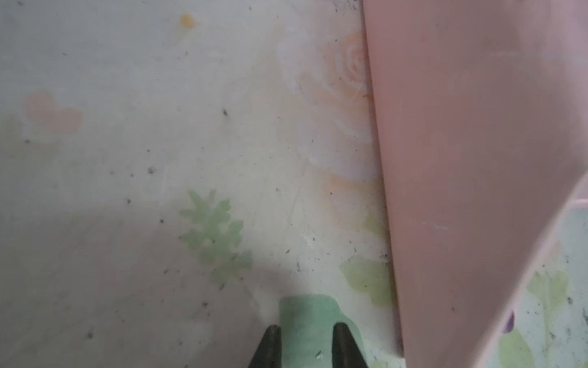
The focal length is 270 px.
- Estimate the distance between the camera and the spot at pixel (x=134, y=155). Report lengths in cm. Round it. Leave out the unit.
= 10
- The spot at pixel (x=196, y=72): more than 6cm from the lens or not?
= yes
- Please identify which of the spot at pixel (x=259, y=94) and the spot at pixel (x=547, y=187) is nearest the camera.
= spot at pixel (x=547, y=187)
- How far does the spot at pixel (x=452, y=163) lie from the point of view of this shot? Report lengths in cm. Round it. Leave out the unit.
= 9
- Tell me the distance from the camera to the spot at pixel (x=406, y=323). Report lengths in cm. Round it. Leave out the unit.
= 11
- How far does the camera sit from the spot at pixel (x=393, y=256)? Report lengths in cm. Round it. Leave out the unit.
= 13
